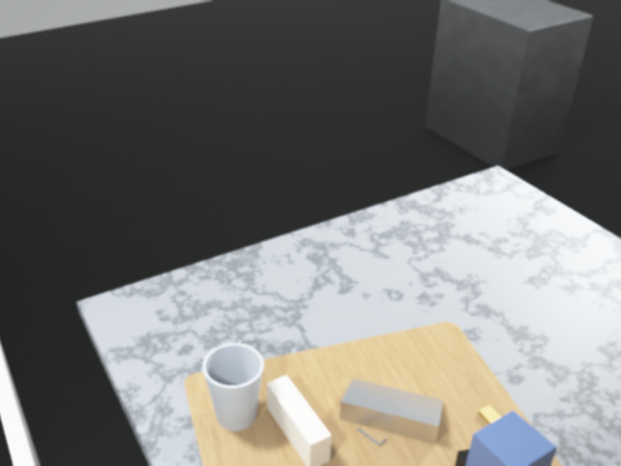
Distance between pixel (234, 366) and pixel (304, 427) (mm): 137 mm
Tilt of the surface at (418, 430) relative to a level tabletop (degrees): 90 deg
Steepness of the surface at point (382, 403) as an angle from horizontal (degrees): 24 deg
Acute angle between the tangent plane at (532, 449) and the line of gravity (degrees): 90 deg
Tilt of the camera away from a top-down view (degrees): 55 deg
